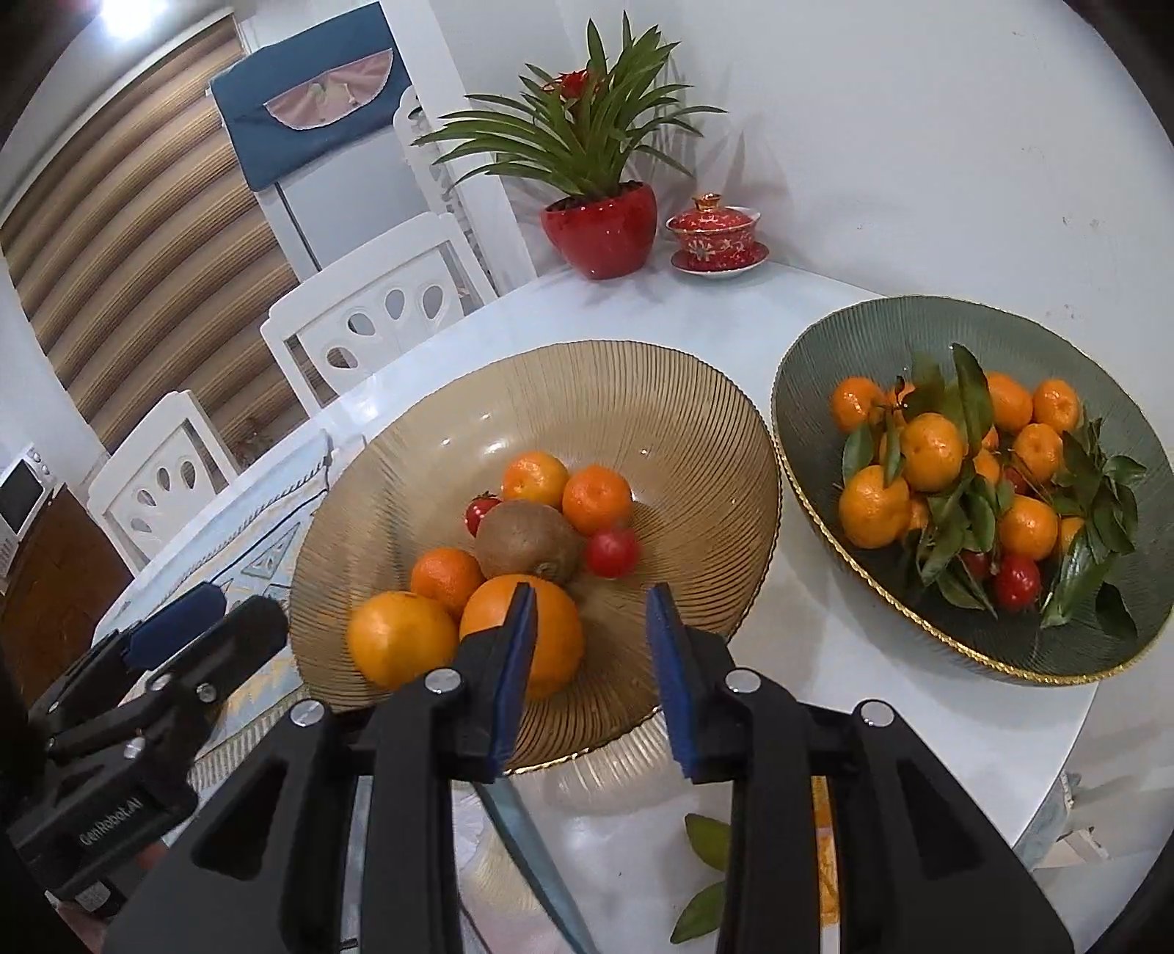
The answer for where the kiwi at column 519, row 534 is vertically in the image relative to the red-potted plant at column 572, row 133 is down.
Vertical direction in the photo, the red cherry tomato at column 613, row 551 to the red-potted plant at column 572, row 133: up.
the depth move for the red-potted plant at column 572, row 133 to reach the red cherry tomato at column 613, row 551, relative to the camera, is closer
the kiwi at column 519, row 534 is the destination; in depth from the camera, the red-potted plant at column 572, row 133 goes closer
